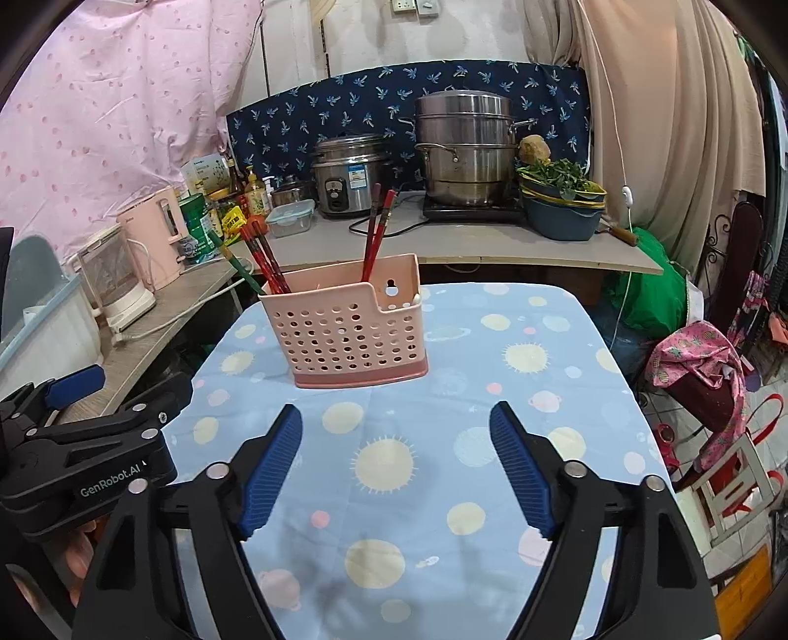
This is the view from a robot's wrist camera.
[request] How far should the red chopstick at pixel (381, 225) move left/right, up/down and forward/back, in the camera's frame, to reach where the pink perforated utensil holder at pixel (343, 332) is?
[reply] Left 4.5 centimetres, down 11.6 centimetres, forward 3.1 centimetres
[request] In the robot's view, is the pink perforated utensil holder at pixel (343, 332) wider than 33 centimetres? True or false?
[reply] False
